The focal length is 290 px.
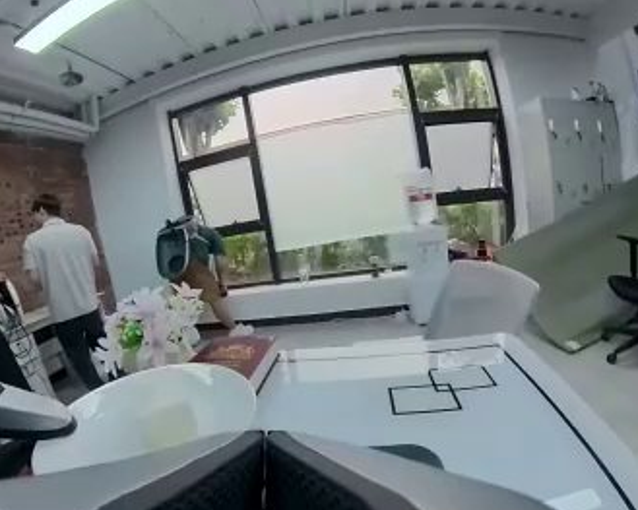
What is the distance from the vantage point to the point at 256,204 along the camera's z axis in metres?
3.17

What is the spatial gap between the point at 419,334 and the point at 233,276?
2.10 meters

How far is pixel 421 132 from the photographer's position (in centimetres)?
291.6

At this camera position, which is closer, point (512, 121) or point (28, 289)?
point (28, 289)

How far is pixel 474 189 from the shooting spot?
3.00 m

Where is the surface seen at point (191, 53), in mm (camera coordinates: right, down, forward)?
(-1206, -2086, 2527)

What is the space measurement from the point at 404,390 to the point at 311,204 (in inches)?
110.74

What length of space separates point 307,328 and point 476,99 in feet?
9.74

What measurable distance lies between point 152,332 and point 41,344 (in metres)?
2.69

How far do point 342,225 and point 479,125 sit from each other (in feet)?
5.99

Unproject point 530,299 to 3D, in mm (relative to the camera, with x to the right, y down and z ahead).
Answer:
(510, 93, 638)

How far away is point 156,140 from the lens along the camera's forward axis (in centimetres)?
287.1

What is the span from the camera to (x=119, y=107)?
2694 mm

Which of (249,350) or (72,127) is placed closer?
(249,350)

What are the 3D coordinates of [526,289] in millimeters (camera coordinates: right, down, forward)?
(517, 73, 665)

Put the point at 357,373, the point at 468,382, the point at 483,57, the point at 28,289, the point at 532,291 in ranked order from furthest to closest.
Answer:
the point at 483,57, the point at 28,289, the point at 532,291, the point at 357,373, the point at 468,382

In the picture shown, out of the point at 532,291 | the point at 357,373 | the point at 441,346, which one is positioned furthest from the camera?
the point at 532,291

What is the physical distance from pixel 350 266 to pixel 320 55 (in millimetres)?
2158

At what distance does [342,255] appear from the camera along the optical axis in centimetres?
317.9

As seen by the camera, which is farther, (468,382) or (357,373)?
(357,373)

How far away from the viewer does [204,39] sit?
2.37 m

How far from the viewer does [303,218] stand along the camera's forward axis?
10.344 ft

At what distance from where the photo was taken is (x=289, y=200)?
3137mm
